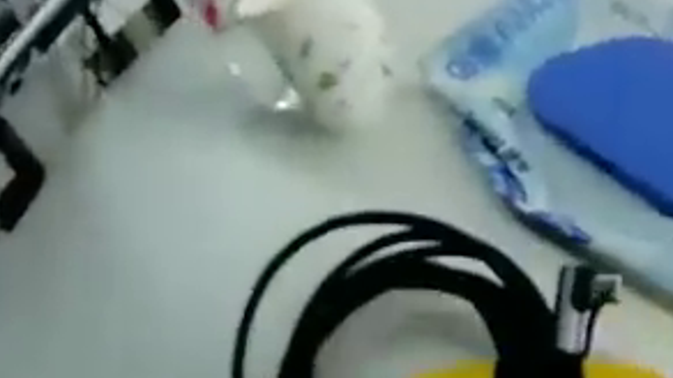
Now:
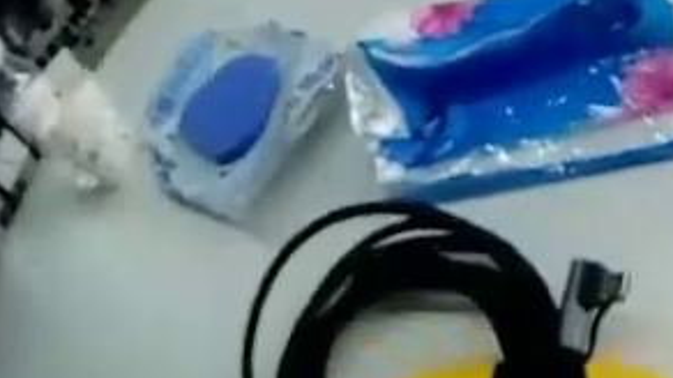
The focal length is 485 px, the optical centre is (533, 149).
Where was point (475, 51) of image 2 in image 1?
out of view
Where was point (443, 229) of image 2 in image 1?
moved
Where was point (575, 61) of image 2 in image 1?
out of view
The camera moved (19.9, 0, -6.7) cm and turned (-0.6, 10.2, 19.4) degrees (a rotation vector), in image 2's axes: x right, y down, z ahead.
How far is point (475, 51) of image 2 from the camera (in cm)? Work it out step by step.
In image 1: out of view, so can't triangulate
Depth ≈ 18.0 cm
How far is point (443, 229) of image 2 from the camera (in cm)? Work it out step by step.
In image 1: it moved, so can't triangulate
Depth ≈ 15.6 cm
